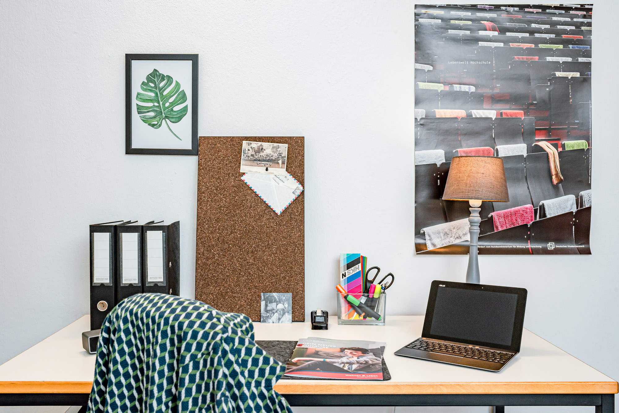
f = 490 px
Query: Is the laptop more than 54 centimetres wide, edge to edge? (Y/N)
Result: N
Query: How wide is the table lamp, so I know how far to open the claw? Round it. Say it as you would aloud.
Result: nineteen centimetres
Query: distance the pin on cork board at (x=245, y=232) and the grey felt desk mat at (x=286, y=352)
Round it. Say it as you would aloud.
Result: forty-seven centimetres
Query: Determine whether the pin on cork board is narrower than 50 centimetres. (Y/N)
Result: Y
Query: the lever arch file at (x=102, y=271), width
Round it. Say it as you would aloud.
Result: seven centimetres
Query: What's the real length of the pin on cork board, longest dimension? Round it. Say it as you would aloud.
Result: fifty-nine centimetres
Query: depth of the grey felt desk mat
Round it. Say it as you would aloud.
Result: one hundred twenty-five centimetres
